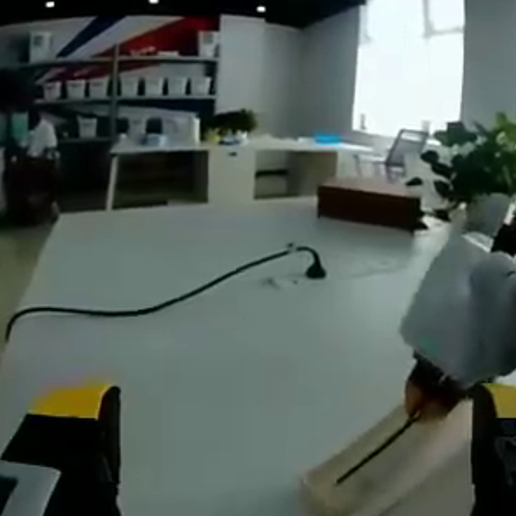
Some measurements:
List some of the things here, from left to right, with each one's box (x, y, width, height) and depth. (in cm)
white desk: [105, 136, 266, 74], 303.0 cm
white cabinet: [206, 147, 49, 56], 303.2 cm
green potted plant: [208, 108, 49, 35], 331.3 cm
brown wooden box: [317, 177, 105, 56], 104.1 cm
gray mesh chair: [357, 129, 72, 53], 315.8 cm

